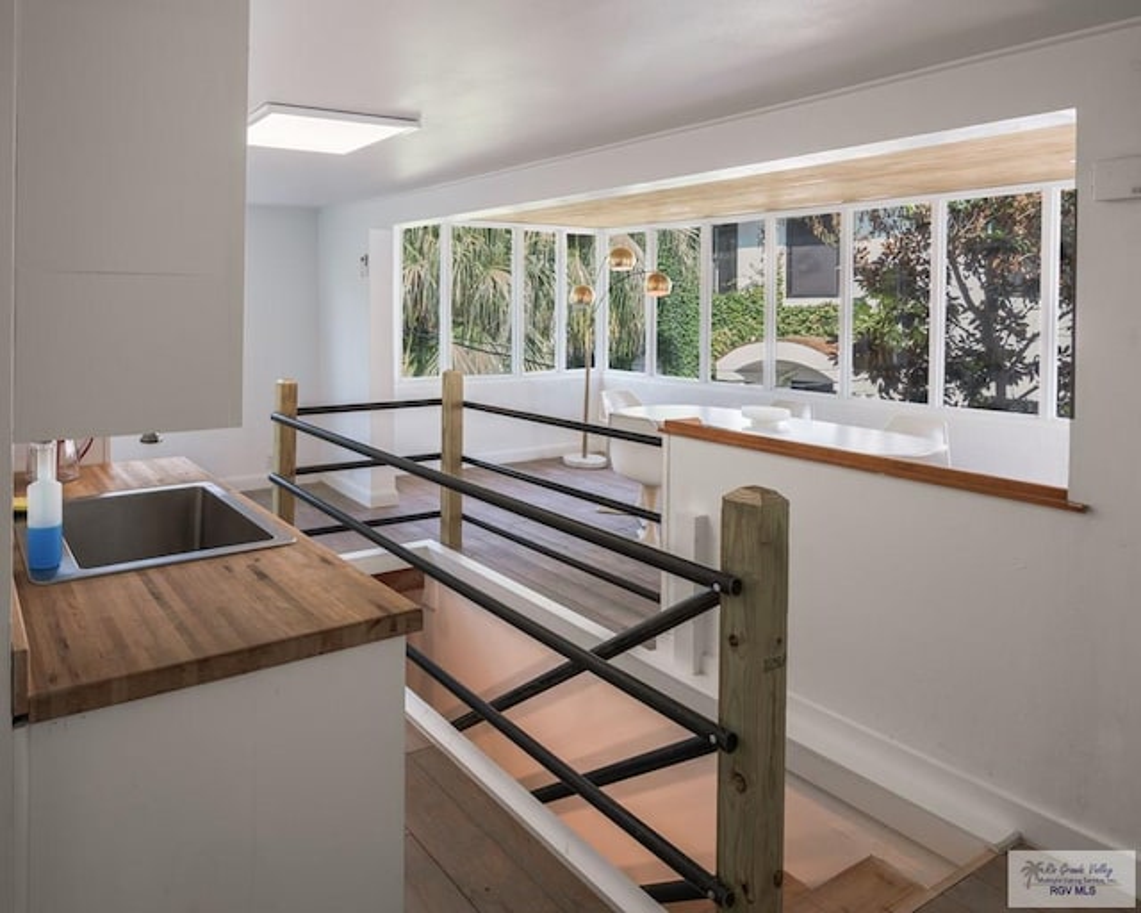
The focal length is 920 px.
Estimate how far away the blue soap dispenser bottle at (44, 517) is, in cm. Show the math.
Opposite edges: (44, 442), (44, 578)
Real size ≈ 28.3 cm
Size in pixels = 578 - 442 = 136 px
Depth = focal length × real size / size in pixels = 920 × 28.3 / 136 = 191.4 cm
